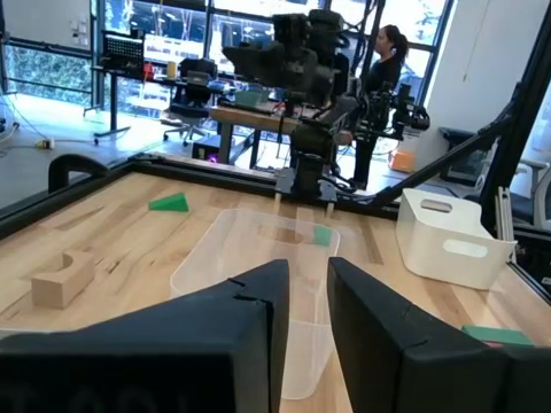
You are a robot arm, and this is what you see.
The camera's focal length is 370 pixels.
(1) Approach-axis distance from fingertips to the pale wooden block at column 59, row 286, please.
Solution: Roughly 20.3 cm ahead of the tips.
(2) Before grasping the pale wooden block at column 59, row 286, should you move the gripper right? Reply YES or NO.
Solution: NO
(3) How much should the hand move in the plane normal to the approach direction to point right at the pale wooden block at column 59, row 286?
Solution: The gripper should go 21.2 cm to the left and 13.0 cm down.
